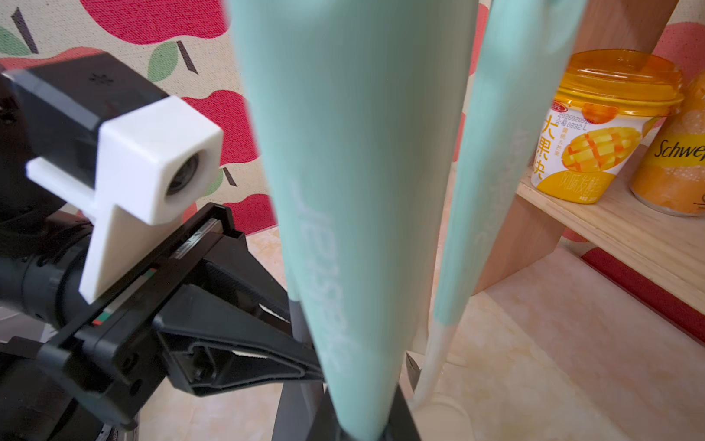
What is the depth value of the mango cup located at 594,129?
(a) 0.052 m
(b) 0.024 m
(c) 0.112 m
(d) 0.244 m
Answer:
d
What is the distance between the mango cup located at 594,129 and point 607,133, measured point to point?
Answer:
0.010 m
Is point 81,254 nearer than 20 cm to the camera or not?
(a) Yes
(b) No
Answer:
a
